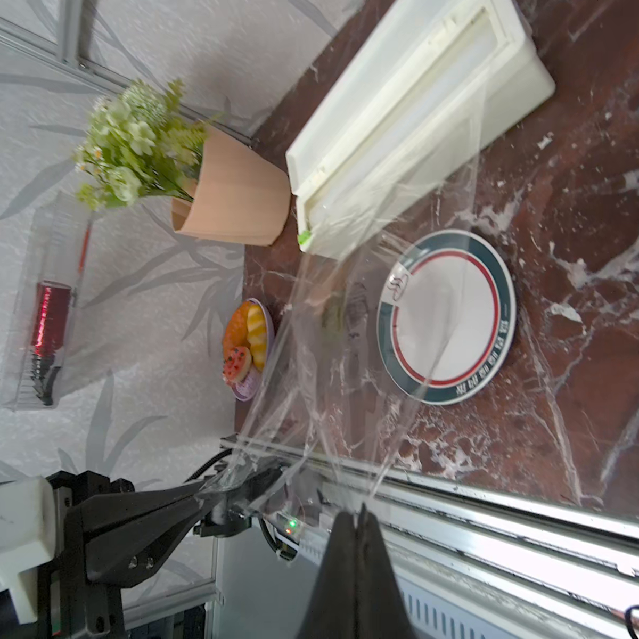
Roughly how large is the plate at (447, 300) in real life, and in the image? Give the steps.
Real size ≈ 18.8 cm
Edge pixels: (446, 230), (446, 404)
Size in the image = 404 - 230 = 174 px
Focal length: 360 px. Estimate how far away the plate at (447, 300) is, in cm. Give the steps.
Depth = focal length · real size / size in the image = 360 · 18.8 / 174 = 38.9 cm
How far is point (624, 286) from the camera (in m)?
0.287
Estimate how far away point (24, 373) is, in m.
0.639
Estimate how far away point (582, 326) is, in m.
0.307
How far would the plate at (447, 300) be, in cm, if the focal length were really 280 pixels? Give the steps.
Depth = focal length · real size / size in the image = 280 · 18.8 / 174 = 30.3 cm
